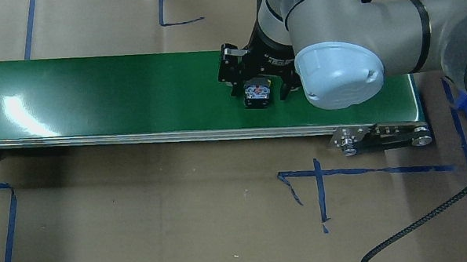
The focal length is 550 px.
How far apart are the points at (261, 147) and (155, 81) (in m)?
0.205
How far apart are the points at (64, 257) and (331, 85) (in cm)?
48.7
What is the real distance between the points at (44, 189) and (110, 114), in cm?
16.3
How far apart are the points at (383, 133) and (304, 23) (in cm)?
37.3
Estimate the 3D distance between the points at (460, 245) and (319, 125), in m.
0.273
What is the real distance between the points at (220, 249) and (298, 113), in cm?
24.0
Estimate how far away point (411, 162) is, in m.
0.872
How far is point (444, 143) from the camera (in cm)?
88.3
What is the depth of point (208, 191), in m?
0.870
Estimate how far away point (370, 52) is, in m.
0.513
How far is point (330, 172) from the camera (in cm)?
87.4
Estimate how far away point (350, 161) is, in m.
0.876
